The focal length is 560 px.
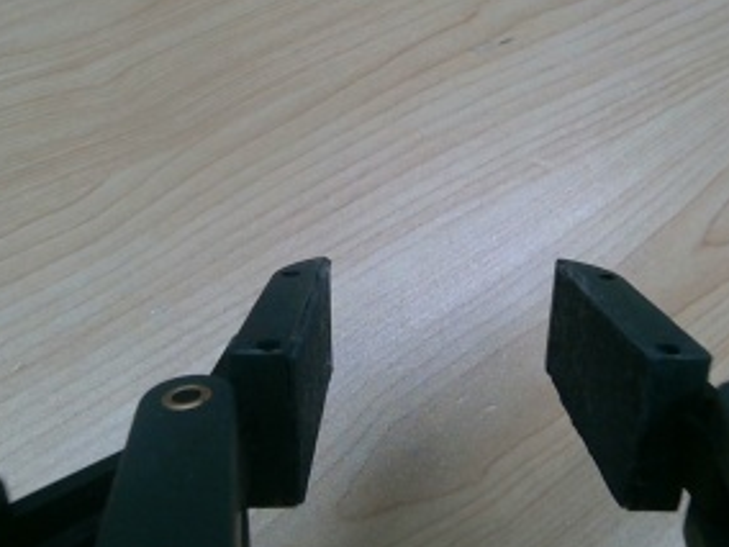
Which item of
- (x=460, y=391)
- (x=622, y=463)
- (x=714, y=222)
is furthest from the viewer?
(x=714, y=222)

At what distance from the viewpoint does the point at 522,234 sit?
6.57 inches

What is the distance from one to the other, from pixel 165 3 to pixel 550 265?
0.641ft

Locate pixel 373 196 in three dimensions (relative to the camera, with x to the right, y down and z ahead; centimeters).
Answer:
(0.3, -2.4, 17.7)

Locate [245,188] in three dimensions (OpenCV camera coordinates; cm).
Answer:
(-3.8, -2.7, 18.2)

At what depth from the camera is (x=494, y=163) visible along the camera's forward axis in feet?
0.599

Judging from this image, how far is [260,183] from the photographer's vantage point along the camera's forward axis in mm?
183

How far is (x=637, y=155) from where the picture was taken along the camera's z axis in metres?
0.181

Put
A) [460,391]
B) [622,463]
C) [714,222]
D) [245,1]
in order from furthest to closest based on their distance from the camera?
1. [245,1]
2. [714,222]
3. [460,391]
4. [622,463]

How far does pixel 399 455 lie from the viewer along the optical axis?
134mm

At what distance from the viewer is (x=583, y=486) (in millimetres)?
128

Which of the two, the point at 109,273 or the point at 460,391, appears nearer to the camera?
the point at 460,391

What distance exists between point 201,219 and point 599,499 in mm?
135

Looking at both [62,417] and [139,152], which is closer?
[62,417]

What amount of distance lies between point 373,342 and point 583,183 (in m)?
0.087

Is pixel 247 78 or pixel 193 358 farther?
pixel 247 78

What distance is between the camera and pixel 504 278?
15.9 centimetres

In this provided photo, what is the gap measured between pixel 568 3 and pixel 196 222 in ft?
0.575

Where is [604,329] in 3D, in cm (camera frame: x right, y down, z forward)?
(3.6, 0.8, 8.1)

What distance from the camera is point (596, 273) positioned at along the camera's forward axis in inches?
3.71

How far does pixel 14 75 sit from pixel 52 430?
149mm

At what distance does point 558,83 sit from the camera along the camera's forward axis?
7.95 inches
